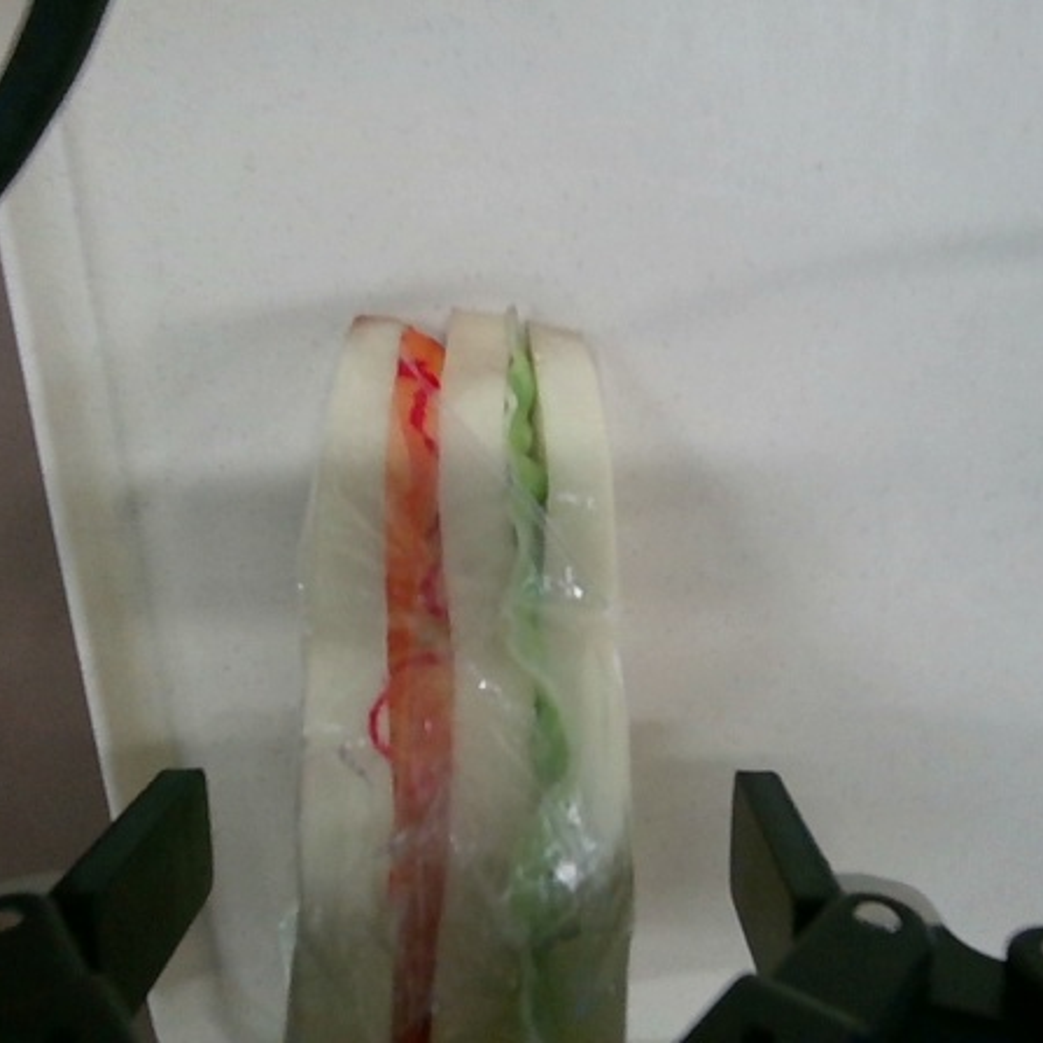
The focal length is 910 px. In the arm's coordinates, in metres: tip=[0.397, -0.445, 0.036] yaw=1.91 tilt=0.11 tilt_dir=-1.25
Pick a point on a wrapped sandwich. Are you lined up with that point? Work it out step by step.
Wrapped sandwich: pixel (463, 691)
Going straight down, the gripper lands at: (478, 784)
Offset right in the picture ≈ 0.002 m
Offset up in the picture ≈ 0.028 m
Picture right, in the arm's axes = (cos(yaw), sin(yaw)) = (cos(1.91), sin(1.91)) = (-0.333, 0.943)
Picture up, in the arm's axes = (-sin(yaw), cos(yaw)) = (-0.943, -0.333)
Move = offset right × picture right + offset up × picture up = 0.002 × (-0.333, 0.943) + 0.028 × (-0.943, -0.333) = (-0.027, -0.007) m
Goal = tip + move = (0.397, -0.445) + (-0.027, -0.007) = (0.370, -0.452) m
Distance to move = √((-0.027)² + (-0.007)²) = 0.028 m
Lined up (within 0.02 m)? 0.028 ≥ 0.02, so no
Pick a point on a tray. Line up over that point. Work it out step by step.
Tray: pixel (911, 274)
Going straight down, the gripper lands at: (478, 784)
Offset right in the picture ≈ 0.080 m
Offset up in the picture ≈ 0.091 m
Picture right, in the arm's axes = (cos(yaw), sin(yaw)) = (cos(1.91), sin(1.91)) = (-0.333, 0.943)
Picture up, in the arm's axes = (-sin(yaw), cos(yaw)) = (-0.943, -0.333)
Move = offset right × picture right + offset up × picture up = 0.080 × (-0.333, 0.943) + 0.091 × (-0.943, -0.333) = (-0.112, 0.045) m
Goal = tip + move = (0.397, -0.445) + (-0.112, 0.045) = (0.285, -0.400) m
Distance to move = √((-0.112)² + 0.045²) = 0.121 m
Lined up to begin with (within 0.02 m)? 0.121 ≥ 0.02, so no
